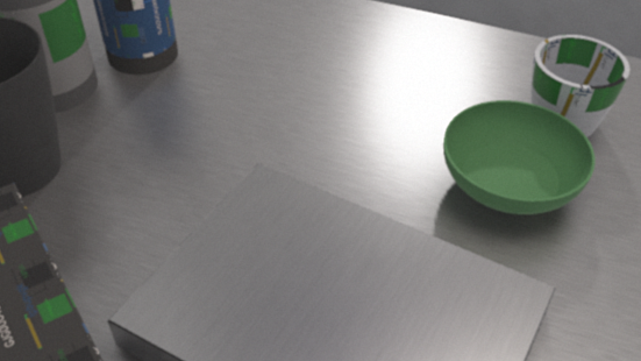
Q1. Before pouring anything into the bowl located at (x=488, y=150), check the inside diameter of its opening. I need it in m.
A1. 0.09

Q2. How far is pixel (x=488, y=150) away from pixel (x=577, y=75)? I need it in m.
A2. 0.10

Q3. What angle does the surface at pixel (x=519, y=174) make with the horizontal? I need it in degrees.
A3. 0

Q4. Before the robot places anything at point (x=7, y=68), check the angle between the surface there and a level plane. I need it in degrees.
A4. 84

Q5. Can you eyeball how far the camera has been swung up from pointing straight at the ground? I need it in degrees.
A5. 45

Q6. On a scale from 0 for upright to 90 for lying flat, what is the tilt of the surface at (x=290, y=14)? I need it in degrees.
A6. 90

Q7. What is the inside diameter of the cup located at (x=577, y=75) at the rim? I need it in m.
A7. 0.06

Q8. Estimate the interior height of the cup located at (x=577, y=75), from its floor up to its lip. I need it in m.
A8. 0.05

